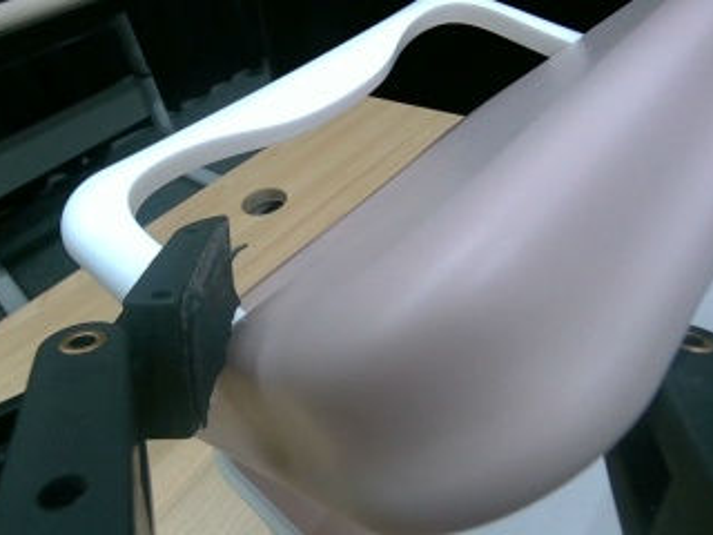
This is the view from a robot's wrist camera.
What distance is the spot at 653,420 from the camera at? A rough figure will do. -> Roughly 7 cm
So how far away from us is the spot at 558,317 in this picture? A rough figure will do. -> Roughly 7 cm
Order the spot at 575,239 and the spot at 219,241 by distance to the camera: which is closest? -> The spot at 575,239
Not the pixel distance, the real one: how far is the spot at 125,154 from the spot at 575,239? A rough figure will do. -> Roughly 220 cm
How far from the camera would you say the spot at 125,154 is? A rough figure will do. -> Roughly 197 cm
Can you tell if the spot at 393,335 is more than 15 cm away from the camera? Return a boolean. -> False
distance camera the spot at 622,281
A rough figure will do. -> Roughly 7 cm
